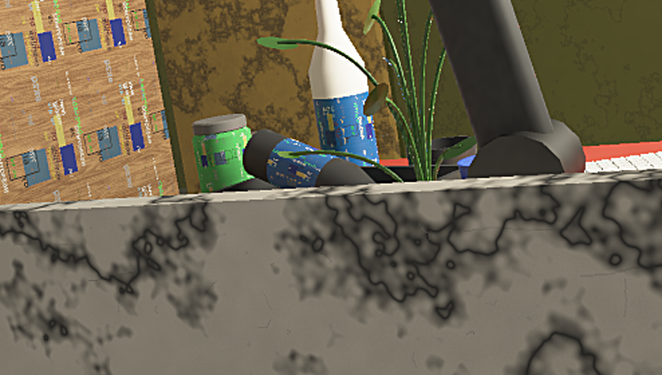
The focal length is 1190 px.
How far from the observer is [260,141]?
4.663 ft

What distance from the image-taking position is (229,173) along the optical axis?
4.910 ft

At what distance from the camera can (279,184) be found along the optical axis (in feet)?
4.617

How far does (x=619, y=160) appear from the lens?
1.550 m

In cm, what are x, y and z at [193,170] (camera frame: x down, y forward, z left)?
(-4.0, 280.8, 32.5)

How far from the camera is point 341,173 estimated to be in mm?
1352

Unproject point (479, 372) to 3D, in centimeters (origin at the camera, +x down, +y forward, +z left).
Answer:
(8.1, 52.5, -6.4)

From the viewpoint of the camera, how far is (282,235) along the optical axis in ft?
1.824

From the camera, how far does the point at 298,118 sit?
103.97 inches

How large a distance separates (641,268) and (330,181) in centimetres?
88.2

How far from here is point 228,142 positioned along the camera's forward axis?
149.0 centimetres

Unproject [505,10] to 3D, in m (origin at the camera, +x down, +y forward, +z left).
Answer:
(-0.128, 0.863, -0.126)

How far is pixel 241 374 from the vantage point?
0.586m
